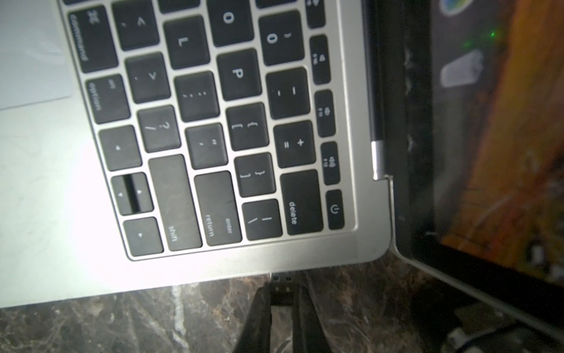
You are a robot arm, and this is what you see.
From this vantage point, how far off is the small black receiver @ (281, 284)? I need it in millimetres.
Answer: around 93 millimetres
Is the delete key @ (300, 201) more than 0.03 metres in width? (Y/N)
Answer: N
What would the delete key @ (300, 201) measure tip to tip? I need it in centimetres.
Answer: around 2.4 centimetres
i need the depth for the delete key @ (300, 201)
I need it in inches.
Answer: around 3.2 inches
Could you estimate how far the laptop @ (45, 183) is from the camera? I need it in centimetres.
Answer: around 8.2 centimetres
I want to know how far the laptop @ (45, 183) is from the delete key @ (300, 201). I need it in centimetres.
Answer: around 10.6 centimetres
